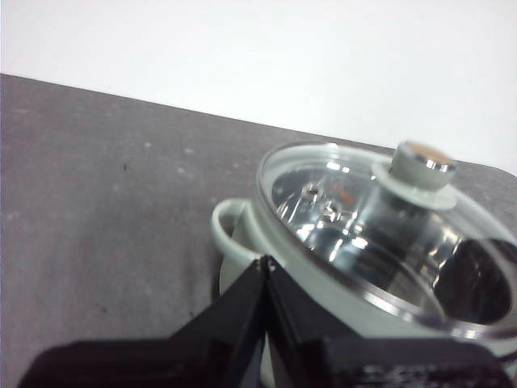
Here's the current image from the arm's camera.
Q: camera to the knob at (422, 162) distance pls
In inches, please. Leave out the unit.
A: 10.6
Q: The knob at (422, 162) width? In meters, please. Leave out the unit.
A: 0.043
